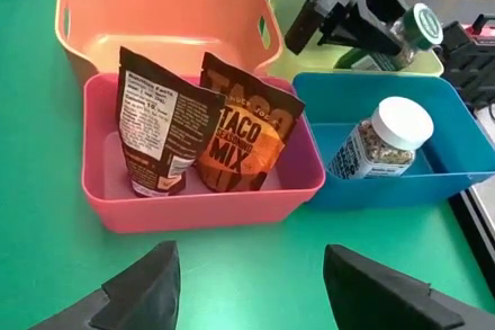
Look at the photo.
Q1. Would cropping away the left half of the photo leave the white-capped jar in it?
A1. yes

Q2. Is the white-capped jar lost if only the right half of the frame is kept?
A2. no

